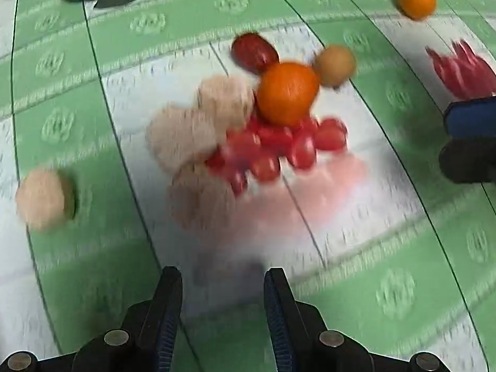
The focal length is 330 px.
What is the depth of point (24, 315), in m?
0.13
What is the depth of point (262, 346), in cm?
12.9
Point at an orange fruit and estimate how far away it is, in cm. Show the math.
Position in the image: (288, 90)
Opposite edges: (259, 84), (313, 102)
Apparent size = √((313 − 259)² + (102 − 84)²) = 57 px
True size ≈ 2.6 cm
Depth = focal length × true size ÷ apparent size = 330 × 2.6 ÷ 57 = 15.1 cm
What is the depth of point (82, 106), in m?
0.16
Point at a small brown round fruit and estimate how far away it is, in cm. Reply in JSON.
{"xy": [335, 64], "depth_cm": 15.6}
